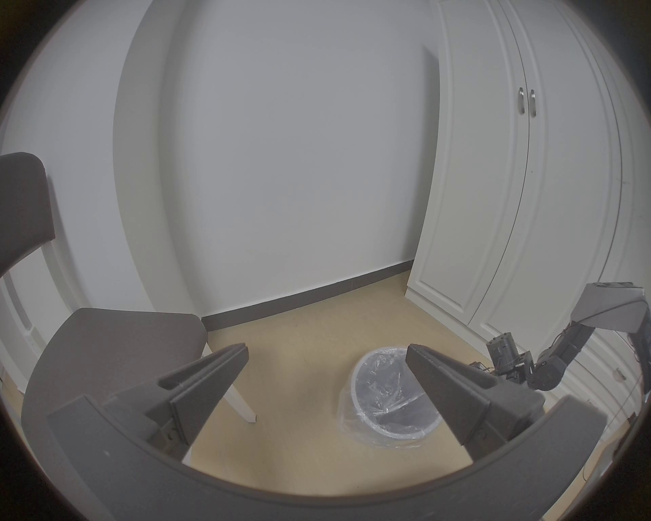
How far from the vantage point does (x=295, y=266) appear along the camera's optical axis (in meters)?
0.78

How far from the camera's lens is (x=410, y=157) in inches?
33.08

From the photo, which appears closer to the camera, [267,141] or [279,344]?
[267,141]

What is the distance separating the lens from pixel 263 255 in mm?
682

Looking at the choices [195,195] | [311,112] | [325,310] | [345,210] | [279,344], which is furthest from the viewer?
[325,310]

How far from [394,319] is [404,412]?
0.53 metres

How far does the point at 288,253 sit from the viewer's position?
2.427 feet

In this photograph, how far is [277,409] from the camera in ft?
1.45

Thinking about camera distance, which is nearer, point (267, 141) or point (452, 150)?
point (267, 141)

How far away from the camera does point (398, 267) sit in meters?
1.21

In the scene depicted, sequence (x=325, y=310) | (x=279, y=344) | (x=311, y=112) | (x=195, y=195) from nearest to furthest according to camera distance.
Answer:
(x=195, y=195)
(x=311, y=112)
(x=279, y=344)
(x=325, y=310)

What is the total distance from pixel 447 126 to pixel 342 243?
743 mm

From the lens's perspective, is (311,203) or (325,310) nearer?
(311,203)

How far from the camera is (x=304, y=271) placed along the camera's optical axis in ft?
2.68

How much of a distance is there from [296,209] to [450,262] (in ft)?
2.38

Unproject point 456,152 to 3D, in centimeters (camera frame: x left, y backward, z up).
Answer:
(-55.7, -55.2, 46.0)

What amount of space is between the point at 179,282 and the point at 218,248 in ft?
0.60

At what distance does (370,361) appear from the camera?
39.5 centimetres

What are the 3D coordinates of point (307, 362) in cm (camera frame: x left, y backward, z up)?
(6.6, -61.4, -38.8)

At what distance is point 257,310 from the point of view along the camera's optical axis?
0.77 m

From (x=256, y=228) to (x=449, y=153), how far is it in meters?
0.87

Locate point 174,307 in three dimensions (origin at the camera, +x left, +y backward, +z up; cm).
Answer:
(43.4, -39.7, -13.4)

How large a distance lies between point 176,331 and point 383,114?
1.04 m
